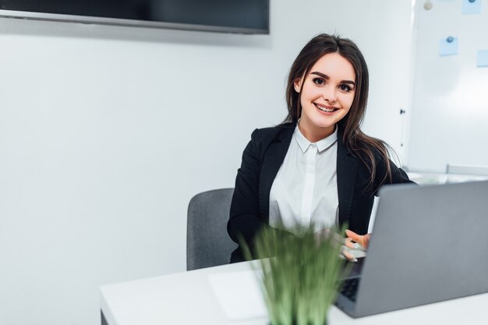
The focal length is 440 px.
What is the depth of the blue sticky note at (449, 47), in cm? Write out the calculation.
Edge pixels: (448, 35), (448, 55)
Real size ≈ 10.9 cm
Apparent size = 55 − 35 = 20 px
Distance from the camera = focal length × real size / apparent size = 440 × 10.9 / 20 = 239.8 cm
